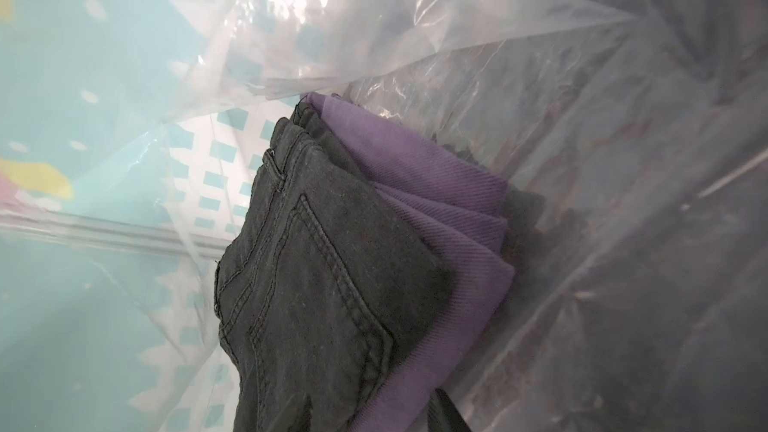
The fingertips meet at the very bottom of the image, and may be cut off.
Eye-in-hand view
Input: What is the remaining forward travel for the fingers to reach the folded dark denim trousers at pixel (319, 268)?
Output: ~2.9 inches
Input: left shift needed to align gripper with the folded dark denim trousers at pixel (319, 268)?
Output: yes
